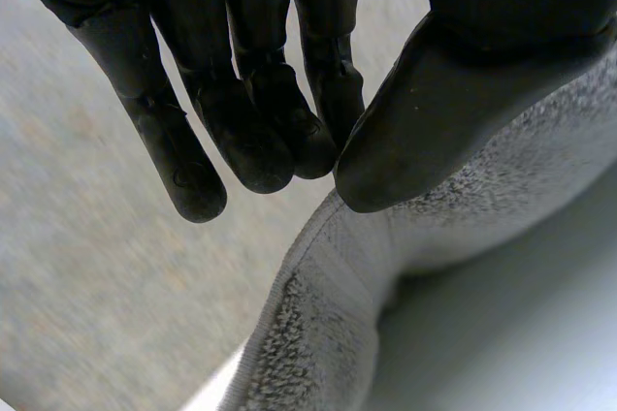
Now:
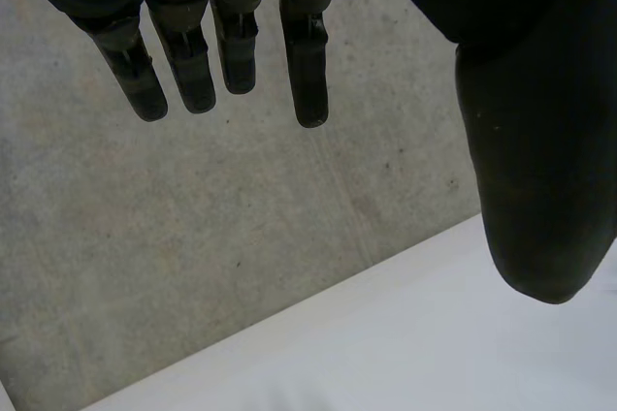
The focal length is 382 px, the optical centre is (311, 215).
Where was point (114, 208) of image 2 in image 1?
[108, 246]
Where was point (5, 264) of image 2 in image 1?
[18, 338]
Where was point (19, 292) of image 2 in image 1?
[44, 359]
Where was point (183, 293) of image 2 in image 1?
[204, 302]
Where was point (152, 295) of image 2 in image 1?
[176, 315]
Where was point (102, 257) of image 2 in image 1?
[113, 297]
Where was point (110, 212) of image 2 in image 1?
[104, 252]
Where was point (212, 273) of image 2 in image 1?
[225, 275]
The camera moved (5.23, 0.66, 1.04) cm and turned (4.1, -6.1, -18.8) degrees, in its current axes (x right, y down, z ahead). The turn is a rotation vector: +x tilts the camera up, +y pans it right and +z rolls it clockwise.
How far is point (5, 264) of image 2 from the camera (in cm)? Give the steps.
Same point in image 1: (18, 338)
Lens distortion: small
Corrected for the turn = (18, 338) rotated by (-4.1, 6.1, 18.8) degrees = (47, 268)
Parallax in x = 47 - 5 = 42 px
Pixels from centre = 47 - 311 = -264 px
Depth = (focal length * move right - pixels from centre * move ahead) / parallax = (382 * 5.23 - (-264) * 1.04) / 42 = (1997.86 - (-274.56)) / 42 = 2272.42 / 42 = 54.1 cm
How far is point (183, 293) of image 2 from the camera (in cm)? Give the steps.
Same point in image 1: (204, 302)
Lens distortion: small
Corrected for the turn = (204, 302) rotated by (-4.1, 6.1, 18.8) degrees = (219, 296)
Parallax in x = 219 - 183 = 36 px
Pixels from centre = 219 - 311 = -92 px
Depth = (focal length * move right - pixels from centre * move ahead) / parallax = (382 * 5.23 - (-92) * 1.04) / 36 = (1997.86 - (-95.68)) / 36 = 2093.54 / 36 = 58.2 cm
